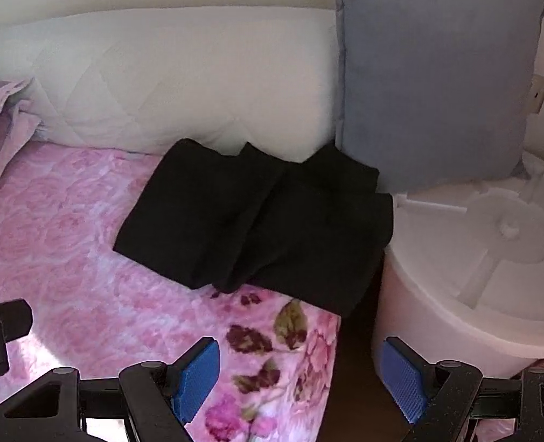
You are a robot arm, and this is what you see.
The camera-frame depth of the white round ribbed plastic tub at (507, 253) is 57.6 centimetres.
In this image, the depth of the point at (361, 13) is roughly 50.4 centimetres.
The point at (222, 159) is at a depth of 67.0 centimetres.
